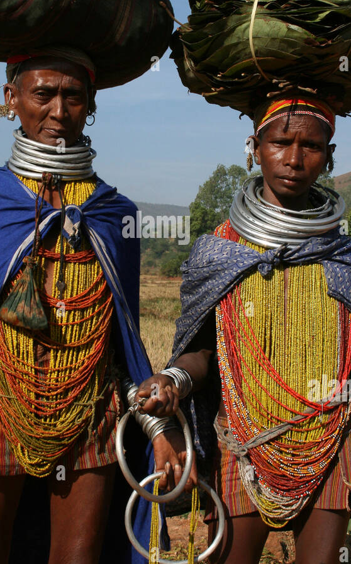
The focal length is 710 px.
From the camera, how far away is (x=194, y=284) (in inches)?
116

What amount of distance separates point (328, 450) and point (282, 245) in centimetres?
81

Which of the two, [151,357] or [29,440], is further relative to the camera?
[151,357]

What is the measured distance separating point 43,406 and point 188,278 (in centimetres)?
78

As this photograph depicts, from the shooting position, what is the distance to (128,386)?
9.83 feet

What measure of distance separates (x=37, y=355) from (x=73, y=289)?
0.30 metres

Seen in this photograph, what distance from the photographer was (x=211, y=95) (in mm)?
3011

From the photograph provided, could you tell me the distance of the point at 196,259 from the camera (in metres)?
2.95

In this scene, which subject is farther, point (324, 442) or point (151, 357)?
point (151, 357)

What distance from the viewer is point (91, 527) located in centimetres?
280

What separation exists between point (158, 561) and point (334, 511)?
696mm

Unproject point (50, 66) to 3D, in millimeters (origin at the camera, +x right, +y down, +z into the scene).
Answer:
(-503, -864, 2818)

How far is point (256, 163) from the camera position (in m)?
2.99

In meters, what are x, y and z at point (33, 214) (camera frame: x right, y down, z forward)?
(-0.56, -0.26, 2.77)

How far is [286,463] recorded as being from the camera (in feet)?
9.11

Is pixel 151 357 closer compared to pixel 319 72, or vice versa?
pixel 319 72

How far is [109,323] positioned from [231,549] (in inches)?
39.3

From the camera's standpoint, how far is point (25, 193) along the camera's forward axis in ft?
9.21

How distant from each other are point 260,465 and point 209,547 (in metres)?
0.36

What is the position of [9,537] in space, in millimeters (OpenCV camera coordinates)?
(-649, 997, 2806)

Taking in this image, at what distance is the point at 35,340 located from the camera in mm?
2755
